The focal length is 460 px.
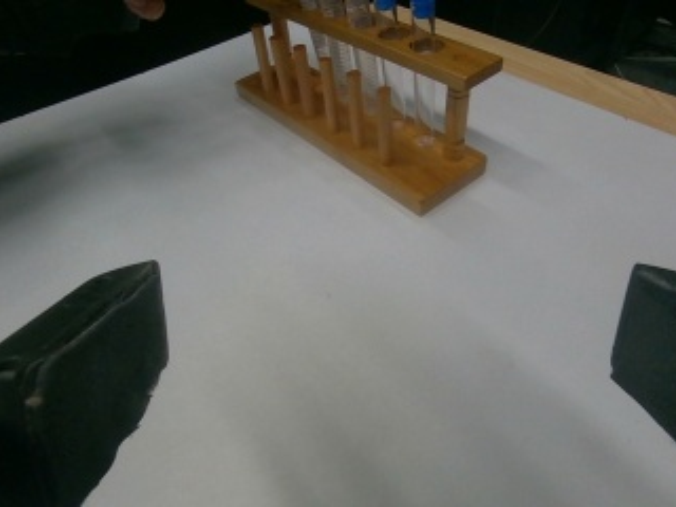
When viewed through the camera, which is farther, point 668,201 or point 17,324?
point 668,201

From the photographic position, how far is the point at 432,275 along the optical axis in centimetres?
27.1

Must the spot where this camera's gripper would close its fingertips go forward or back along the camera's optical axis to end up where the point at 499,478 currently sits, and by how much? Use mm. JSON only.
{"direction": "forward", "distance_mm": 81}

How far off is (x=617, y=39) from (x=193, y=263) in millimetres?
1628

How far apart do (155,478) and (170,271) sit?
4.99 inches

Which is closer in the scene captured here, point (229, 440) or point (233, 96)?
point (229, 440)

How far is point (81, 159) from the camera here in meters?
0.388

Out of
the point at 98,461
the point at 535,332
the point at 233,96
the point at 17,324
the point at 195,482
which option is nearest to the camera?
the point at 98,461

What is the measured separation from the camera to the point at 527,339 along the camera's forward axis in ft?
0.779

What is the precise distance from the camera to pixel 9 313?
10.97 inches

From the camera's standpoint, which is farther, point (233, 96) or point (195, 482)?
point (233, 96)

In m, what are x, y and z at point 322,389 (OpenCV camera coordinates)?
(-0.008, 0.068, 0.228)

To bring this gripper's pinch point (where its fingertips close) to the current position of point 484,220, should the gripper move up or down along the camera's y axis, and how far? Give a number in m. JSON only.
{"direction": "up", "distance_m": 0.028}

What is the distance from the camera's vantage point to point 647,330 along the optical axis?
3.13 inches

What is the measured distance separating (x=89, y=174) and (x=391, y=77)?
0.252 m

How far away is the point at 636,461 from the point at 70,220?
36.9 cm

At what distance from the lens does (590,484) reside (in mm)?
188

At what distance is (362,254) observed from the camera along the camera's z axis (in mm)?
287

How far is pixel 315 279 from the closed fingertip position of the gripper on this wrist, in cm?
16.7

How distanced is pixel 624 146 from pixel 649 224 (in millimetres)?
85

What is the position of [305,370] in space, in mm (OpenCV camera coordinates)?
(-17, 60, 236)

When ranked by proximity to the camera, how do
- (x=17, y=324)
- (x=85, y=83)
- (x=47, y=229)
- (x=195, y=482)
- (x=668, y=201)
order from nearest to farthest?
(x=195, y=482) → (x=17, y=324) → (x=668, y=201) → (x=47, y=229) → (x=85, y=83)

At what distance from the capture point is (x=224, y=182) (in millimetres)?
350

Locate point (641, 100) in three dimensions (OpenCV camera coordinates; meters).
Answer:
(0.277, -0.140, 0.414)

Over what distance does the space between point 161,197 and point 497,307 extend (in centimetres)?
24.9

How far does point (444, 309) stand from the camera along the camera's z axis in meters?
0.254

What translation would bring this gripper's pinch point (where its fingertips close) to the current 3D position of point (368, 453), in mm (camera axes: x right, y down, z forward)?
(4, 83, 93)
